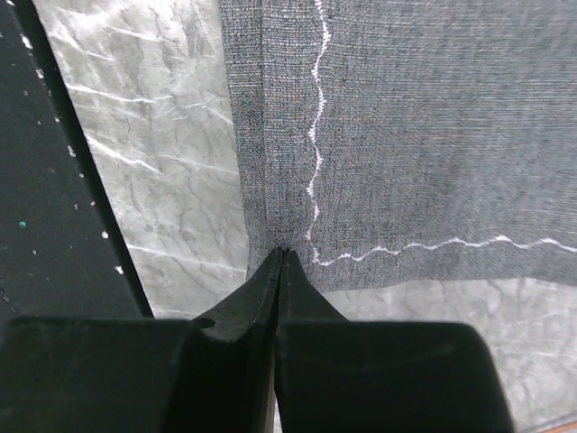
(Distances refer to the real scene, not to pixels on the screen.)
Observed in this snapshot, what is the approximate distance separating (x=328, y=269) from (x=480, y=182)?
0.080 metres

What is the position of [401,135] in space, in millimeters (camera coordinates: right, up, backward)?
(45, 33, -148)

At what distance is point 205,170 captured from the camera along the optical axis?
156 millimetres

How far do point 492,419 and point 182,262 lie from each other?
16.6cm

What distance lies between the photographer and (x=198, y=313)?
19.3 cm

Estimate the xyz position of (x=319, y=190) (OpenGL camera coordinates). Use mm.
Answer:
(11, 10, -156)

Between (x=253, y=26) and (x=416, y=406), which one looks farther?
(x=253, y=26)

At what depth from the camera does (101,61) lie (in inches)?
5.29

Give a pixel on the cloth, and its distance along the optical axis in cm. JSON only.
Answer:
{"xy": [424, 127], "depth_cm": 14.7}

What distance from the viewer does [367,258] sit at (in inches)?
6.81

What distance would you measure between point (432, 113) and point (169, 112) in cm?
10.7

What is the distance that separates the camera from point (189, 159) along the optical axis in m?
0.153

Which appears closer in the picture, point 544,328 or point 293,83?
point 293,83

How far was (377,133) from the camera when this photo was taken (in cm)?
14.7

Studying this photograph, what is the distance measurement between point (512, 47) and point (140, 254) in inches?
7.32

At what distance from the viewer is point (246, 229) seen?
0.167 metres

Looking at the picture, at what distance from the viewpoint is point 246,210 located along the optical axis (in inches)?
6.37

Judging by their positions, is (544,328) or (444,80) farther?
(544,328)
